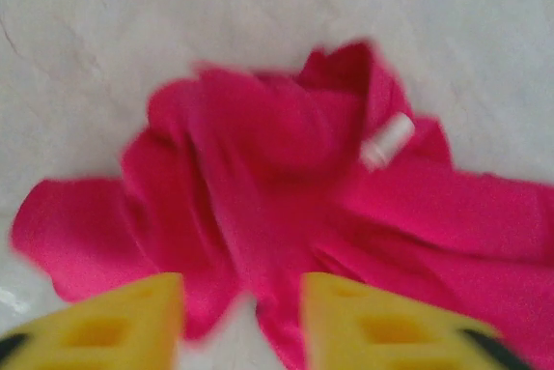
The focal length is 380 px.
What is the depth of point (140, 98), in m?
0.234
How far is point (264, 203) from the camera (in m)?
0.220
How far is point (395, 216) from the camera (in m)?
0.231
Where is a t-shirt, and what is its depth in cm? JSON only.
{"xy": [274, 206], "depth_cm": 22.2}
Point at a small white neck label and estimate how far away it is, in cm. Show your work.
Location: (387, 140)
Opposite edges: (377, 132), (396, 151)
Span in pixels = sqrt((396 - 377)^2 + (151 - 132)^2) = 27 px
Actual span: about 1.7 cm
Distance from the camera = focal length * actual span / span in pixels = 380 * 1.7 / 27 = 23.9 cm
